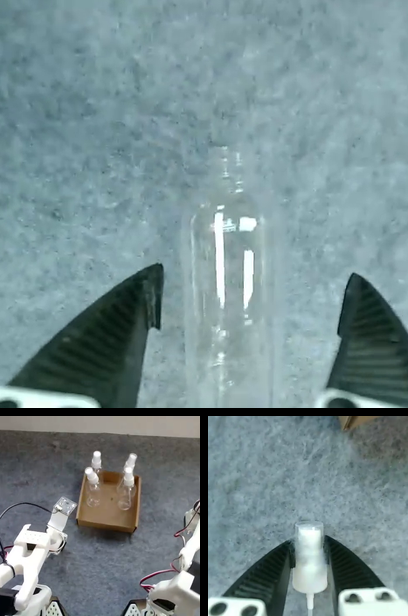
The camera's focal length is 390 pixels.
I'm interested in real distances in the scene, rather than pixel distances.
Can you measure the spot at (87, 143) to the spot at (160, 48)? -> The distance is about 1.9 in.
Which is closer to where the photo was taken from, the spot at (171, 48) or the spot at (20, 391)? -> The spot at (20, 391).
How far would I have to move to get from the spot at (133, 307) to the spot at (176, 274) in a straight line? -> Around 2.8 in, point to point.
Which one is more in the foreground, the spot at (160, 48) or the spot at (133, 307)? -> Should be the spot at (133, 307).
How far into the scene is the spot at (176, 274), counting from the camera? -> 7.0 in from the camera.
